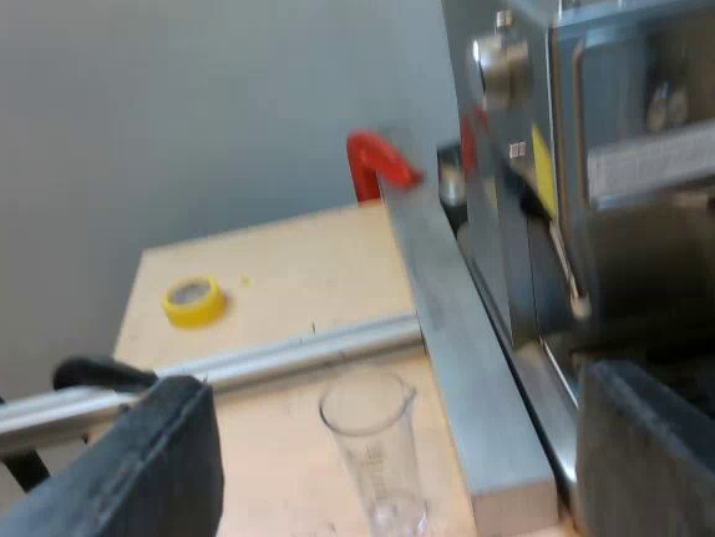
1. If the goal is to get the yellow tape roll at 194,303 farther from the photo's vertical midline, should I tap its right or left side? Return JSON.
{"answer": "right"}
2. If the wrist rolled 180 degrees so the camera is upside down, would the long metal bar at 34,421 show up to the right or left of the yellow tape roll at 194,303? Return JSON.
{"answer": "right"}
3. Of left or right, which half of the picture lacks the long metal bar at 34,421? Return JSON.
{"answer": "right"}
